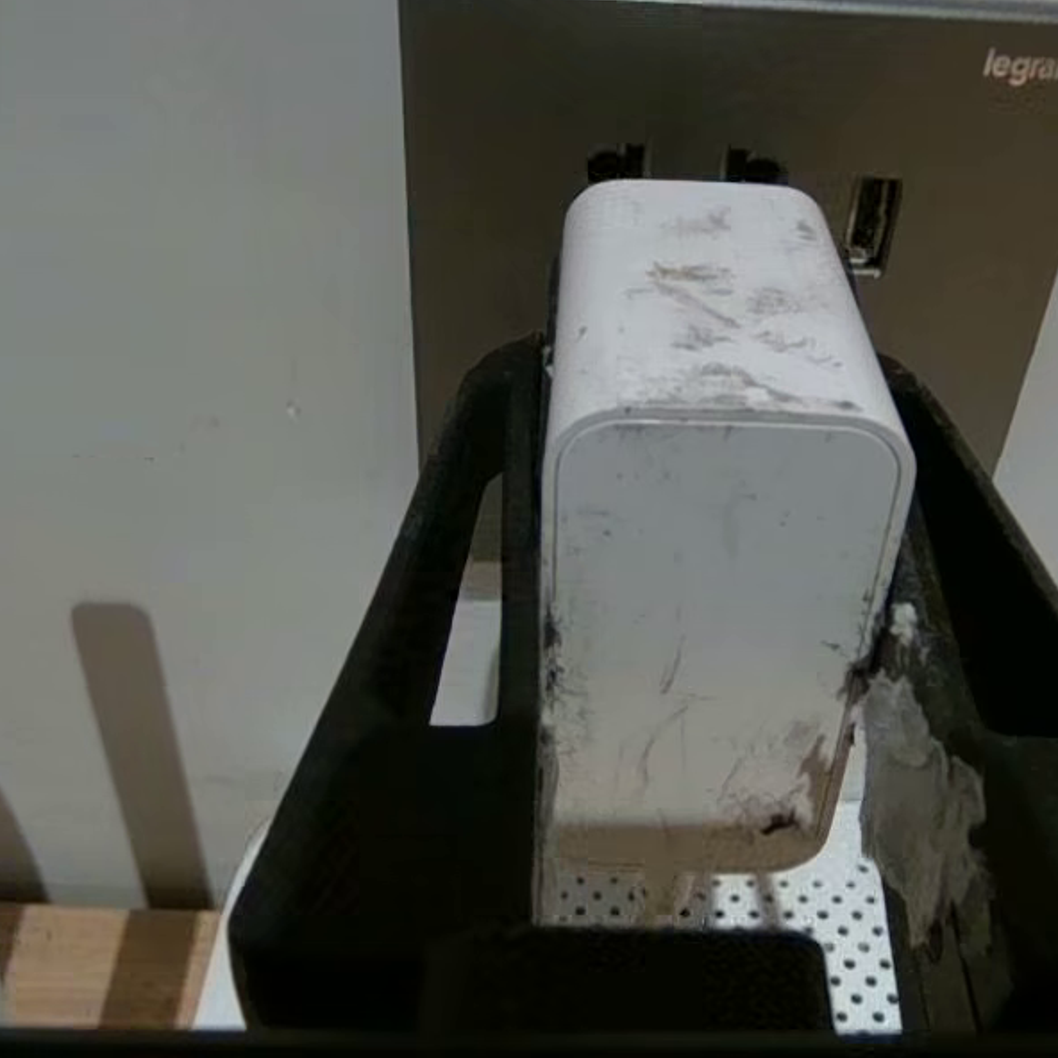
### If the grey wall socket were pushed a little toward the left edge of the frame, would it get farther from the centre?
No

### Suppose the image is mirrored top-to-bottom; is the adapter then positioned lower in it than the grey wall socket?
No

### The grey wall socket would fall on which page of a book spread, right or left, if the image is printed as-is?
Right

